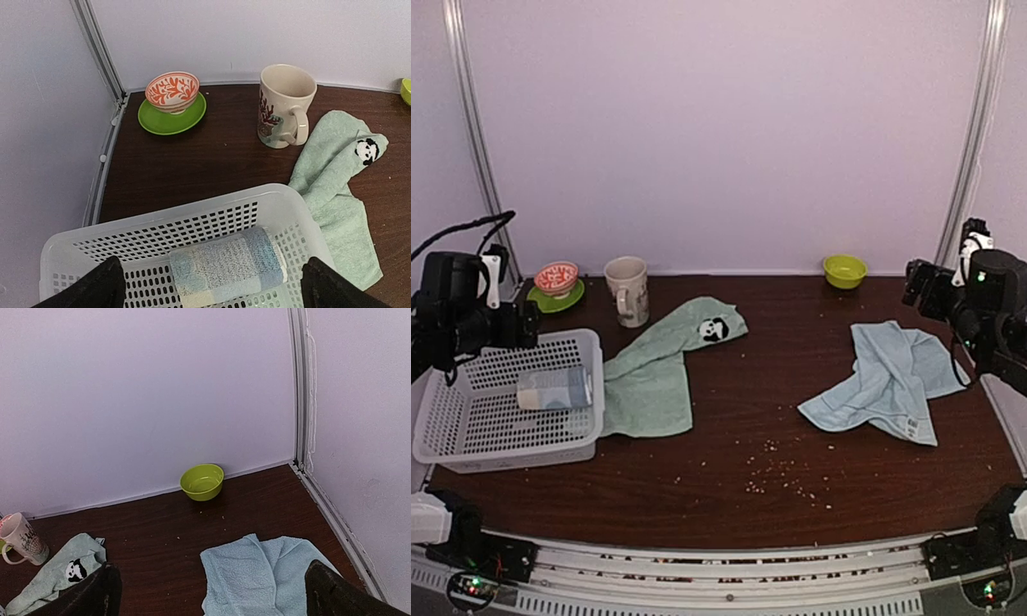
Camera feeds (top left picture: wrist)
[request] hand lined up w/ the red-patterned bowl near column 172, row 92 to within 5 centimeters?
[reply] no
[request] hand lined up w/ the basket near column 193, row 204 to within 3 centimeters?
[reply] no
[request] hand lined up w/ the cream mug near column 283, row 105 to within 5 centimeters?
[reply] no
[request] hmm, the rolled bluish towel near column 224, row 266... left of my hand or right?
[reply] right
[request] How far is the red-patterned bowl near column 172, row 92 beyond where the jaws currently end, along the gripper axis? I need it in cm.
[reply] 43.1 centimeters
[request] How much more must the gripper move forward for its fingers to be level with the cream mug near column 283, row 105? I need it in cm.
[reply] 24.6 centimeters
